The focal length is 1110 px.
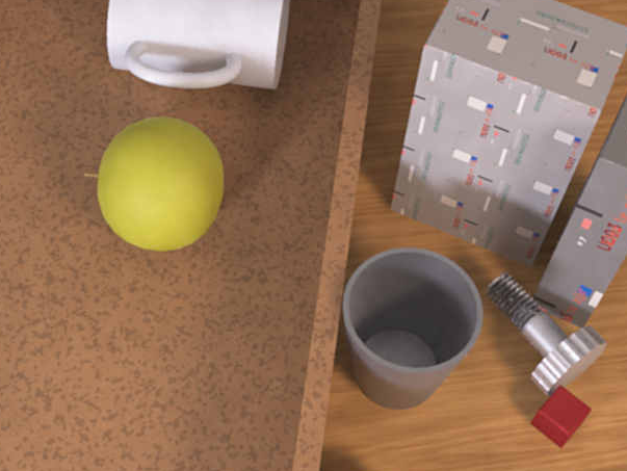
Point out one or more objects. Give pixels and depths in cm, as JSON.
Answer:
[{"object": "box", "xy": [503, 113], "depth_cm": 62.0}, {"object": "mug", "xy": [198, 24], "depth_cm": 73.2}, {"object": "cup", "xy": [409, 324], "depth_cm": 69.2}]

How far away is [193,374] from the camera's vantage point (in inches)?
26.67

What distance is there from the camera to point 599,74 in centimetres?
59.8

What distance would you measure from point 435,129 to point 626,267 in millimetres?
175

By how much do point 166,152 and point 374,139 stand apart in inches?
6.95

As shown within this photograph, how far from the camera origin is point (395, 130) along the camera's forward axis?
0.782 m

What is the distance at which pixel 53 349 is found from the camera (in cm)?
68.1

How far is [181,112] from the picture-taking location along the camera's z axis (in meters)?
0.777

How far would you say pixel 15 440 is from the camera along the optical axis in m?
0.651

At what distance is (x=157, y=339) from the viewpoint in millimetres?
688

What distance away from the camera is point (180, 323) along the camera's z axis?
2.278ft

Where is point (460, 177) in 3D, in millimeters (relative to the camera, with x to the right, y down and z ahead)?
(90, -36, 685)

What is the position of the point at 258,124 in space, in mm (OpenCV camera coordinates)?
(-39, -78, 776)
